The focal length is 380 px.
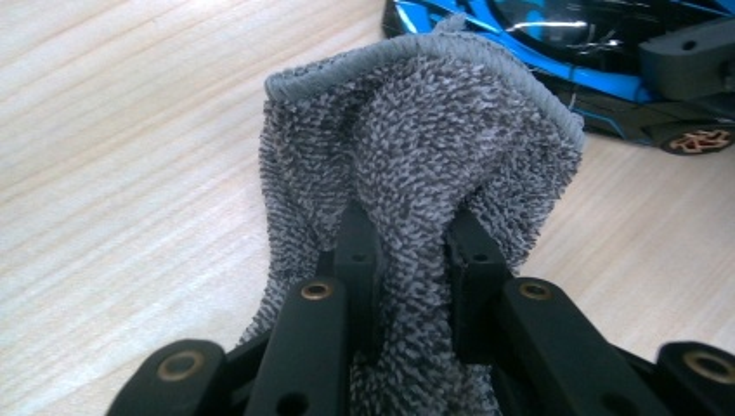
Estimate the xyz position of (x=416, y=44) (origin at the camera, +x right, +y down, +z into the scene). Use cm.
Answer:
(1.0, -3.3, 7.6)

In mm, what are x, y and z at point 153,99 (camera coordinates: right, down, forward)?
(-73, -37, 126)

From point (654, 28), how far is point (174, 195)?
0.532 ft

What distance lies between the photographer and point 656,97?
0.123 meters

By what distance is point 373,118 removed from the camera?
7.9cm

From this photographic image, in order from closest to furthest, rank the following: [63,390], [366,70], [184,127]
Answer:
1. [366,70]
2. [63,390]
3. [184,127]

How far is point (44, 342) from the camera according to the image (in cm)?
10.4

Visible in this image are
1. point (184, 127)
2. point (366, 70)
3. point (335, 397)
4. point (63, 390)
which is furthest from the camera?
point (184, 127)

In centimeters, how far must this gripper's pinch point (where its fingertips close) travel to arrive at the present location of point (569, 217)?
6.7

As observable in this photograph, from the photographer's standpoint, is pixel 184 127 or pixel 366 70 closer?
pixel 366 70

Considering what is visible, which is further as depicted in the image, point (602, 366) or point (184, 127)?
point (184, 127)

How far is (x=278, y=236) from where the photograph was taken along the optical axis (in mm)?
95

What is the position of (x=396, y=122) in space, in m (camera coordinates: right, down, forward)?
(0.006, -0.018, 0.077)

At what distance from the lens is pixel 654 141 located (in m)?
0.140

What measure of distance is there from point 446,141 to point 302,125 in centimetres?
3.1

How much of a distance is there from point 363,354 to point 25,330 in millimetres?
99

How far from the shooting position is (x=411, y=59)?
77 mm

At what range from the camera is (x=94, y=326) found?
0.107 metres

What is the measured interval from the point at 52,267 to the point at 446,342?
114mm

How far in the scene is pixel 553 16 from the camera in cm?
12.4

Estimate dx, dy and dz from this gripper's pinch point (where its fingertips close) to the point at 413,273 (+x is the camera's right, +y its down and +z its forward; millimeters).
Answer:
(-1, 5, -39)

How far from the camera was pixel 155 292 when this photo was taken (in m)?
0.111

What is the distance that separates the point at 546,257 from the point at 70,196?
0.511ft

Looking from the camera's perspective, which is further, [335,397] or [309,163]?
[309,163]

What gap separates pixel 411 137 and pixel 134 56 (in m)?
0.112

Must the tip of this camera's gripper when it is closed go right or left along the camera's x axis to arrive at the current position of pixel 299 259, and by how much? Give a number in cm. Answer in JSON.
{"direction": "left", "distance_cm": 2.7}

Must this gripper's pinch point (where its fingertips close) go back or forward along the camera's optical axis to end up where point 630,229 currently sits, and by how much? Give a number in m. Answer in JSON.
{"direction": "forward", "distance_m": 0.023}
